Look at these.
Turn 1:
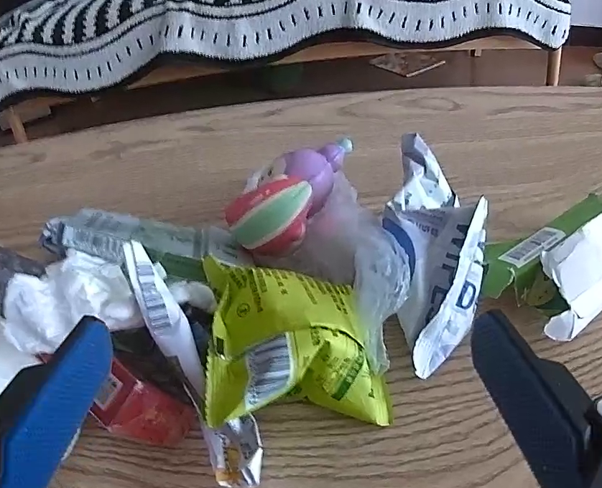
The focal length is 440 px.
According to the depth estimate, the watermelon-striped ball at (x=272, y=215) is 8.8 inches from the camera.
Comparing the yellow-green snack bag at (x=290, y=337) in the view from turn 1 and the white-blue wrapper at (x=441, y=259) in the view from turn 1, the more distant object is the white-blue wrapper.
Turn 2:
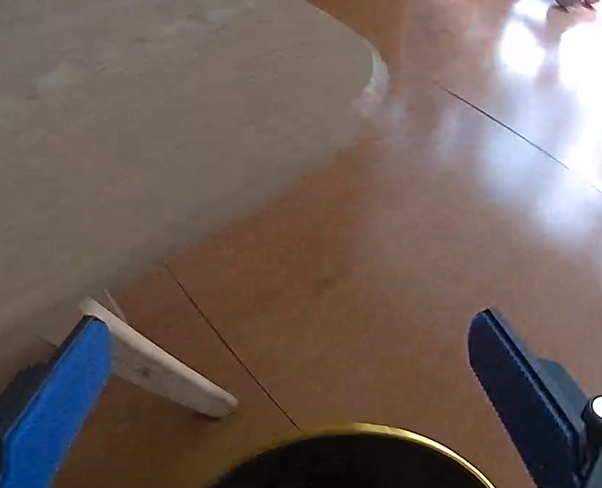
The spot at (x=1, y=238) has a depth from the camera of 5.9 inches.
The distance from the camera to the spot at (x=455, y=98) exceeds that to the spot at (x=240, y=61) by 31.8 inches.
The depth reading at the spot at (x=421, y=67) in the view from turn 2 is 44.5 inches.
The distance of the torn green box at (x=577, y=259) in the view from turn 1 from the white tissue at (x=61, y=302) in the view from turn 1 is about 9.5 inches.
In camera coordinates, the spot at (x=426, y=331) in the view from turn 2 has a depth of 25.0 inches.
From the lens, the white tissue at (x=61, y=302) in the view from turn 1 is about 6.3 inches away.
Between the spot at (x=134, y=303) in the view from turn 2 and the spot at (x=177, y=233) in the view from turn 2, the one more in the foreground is the spot at (x=177, y=233) in the view from turn 2.
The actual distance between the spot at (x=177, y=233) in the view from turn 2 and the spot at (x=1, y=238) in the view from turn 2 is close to 3.0 inches.
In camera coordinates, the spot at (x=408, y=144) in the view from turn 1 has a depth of 9.3 inches.
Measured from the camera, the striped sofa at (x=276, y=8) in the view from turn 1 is 35.1 inches away.
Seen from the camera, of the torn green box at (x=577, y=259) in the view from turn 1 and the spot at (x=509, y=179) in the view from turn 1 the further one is the spot at (x=509, y=179) in the view from turn 1.
